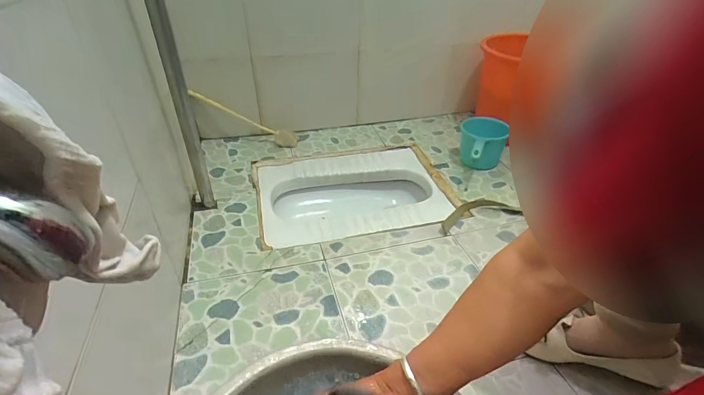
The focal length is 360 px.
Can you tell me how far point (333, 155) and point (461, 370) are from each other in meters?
0.832

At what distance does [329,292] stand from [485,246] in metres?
0.361

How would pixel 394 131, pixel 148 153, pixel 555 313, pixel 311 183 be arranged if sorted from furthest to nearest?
pixel 394 131 > pixel 311 183 > pixel 148 153 > pixel 555 313

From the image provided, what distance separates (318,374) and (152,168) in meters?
0.606

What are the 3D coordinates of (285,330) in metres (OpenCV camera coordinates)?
(-0.115, 0.229, 0.614)

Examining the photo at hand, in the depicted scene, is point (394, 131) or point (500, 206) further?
point (394, 131)

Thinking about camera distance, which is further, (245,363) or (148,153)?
(148,153)

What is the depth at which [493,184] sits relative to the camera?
38.68 inches

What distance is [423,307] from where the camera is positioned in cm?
65.8

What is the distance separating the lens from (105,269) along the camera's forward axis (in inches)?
5.39

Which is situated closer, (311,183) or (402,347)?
(402,347)

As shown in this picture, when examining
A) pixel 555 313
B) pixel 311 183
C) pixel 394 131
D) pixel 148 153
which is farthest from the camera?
pixel 394 131

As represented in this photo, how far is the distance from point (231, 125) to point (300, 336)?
2.572 ft

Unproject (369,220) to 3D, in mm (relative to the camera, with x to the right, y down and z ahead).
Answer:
(42, 56, 852)

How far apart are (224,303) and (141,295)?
0.447 feet

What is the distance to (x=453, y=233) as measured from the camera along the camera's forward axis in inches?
32.55

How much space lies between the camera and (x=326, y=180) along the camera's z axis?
1064 millimetres

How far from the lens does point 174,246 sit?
0.720m

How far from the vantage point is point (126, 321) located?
1.911 feet

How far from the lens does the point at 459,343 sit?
0.353 m

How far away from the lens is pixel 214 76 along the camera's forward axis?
48.36 inches

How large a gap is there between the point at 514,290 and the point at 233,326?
47.2 centimetres

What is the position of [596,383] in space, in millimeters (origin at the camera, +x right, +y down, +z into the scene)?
(374, 285, 546)
